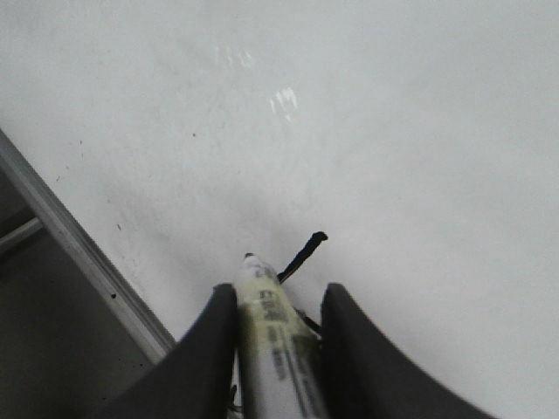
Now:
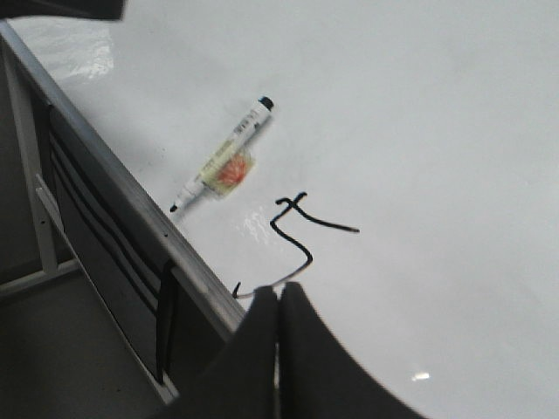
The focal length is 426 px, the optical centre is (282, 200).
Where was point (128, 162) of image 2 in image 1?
[37, 165]
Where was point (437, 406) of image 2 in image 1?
out of view
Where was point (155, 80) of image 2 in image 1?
[42, 14]
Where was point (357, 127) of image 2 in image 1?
[410, 94]
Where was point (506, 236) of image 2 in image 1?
out of view
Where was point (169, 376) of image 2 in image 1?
hidden
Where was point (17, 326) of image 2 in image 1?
[38, 268]
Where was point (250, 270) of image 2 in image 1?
hidden
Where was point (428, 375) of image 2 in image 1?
out of view
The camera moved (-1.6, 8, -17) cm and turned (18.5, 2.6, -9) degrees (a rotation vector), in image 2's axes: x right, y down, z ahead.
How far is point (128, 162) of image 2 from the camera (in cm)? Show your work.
Same point in image 1: (37, 165)
Lens distortion: small
With the camera's turn undone = (37, 165) rotated by (-18.5, -2.6, 9) degrees = (5, 263)
Parallax in x = 5 - 128 = -123 px
Pixels from centre = 5 - 282 = -277 px
Depth = (focal length × move right - pixels from centre × move ahead) / parallax = (426 × (-1.6) - (-277) × (-17)) / (-123) = (-681.6 - 4709) / (-123) = -5390.6 / (-123) = 43.8 cm
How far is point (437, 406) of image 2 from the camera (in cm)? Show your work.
Same point in image 1: out of view, so can't triangulate
Depth ≈ 26.8 cm
